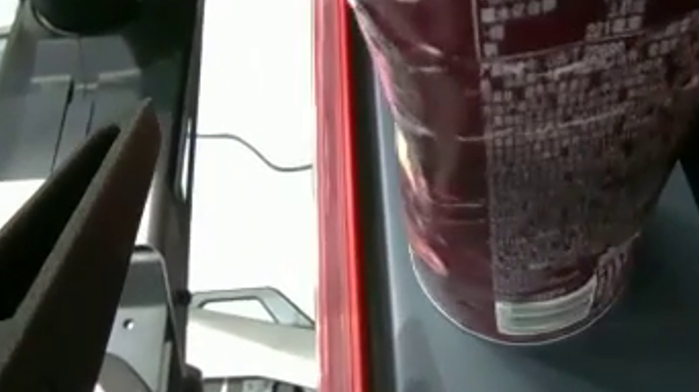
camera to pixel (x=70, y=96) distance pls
Approximately 18.3 in.

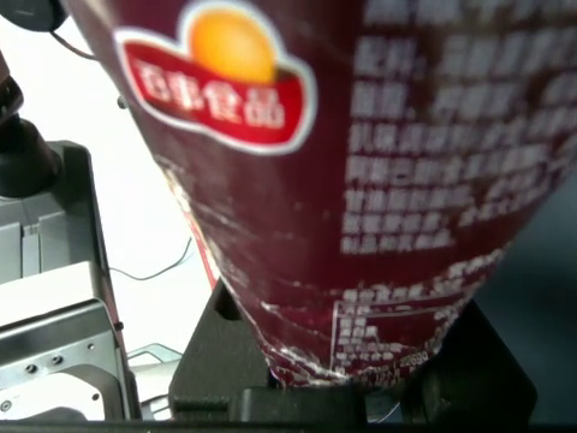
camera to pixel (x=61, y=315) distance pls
Approximately 16.4 in.

